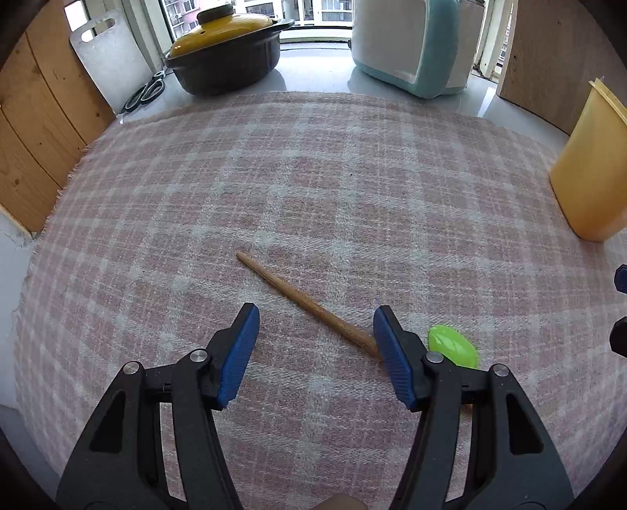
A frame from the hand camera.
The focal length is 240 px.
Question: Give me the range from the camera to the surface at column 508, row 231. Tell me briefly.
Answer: About 14.1 centimetres.

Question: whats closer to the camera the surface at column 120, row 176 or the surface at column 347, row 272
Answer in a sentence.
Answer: The nearer one is the surface at column 347, row 272.

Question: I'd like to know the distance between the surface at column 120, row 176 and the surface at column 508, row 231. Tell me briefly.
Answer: ~37.8 centimetres

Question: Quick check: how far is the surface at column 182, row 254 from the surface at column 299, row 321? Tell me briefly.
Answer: Approximately 9.2 centimetres.

